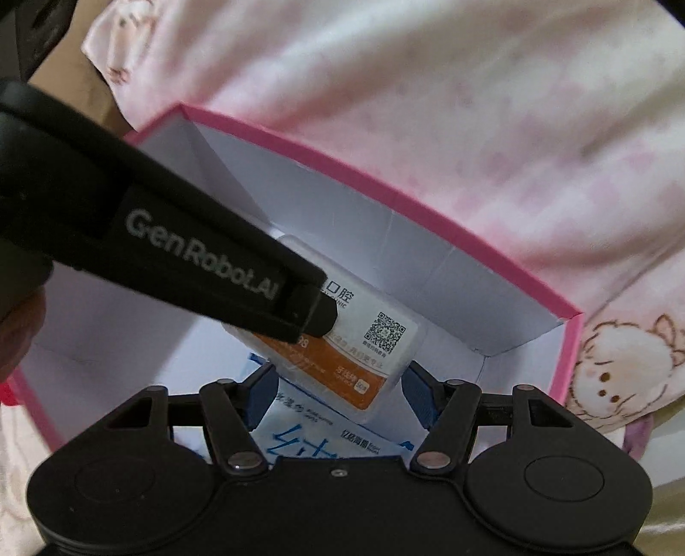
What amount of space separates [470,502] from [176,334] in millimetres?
207

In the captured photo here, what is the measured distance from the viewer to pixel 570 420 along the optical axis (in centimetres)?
6.4

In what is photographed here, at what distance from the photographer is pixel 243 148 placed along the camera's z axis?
6.51 inches

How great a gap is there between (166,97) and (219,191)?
89mm

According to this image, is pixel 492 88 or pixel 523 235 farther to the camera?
pixel 523 235

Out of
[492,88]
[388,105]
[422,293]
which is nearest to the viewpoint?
[492,88]

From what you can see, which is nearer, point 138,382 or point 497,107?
point 497,107

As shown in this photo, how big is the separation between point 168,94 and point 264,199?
4.53 inches

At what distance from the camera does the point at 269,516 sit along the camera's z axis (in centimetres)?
4.4

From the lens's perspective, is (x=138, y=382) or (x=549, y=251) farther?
(x=138, y=382)

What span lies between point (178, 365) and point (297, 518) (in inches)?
7.12

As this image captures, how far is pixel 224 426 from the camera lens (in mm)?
71

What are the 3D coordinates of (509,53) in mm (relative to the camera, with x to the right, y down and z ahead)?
(80, -114, 96)

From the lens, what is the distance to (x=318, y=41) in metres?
0.127

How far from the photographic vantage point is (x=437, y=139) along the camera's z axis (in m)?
0.143

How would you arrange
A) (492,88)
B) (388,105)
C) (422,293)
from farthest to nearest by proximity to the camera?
(422,293) > (388,105) > (492,88)

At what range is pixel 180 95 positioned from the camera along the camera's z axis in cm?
17.3

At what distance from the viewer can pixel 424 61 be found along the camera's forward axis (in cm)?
11.7

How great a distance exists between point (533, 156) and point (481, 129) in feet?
0.103

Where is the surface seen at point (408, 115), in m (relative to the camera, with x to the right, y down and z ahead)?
(0.038, -0.095, 0.140)

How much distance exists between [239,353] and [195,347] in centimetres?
3.2

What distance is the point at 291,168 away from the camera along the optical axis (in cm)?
16.4

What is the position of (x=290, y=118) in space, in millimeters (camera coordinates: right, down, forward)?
(-25, -110, 167)
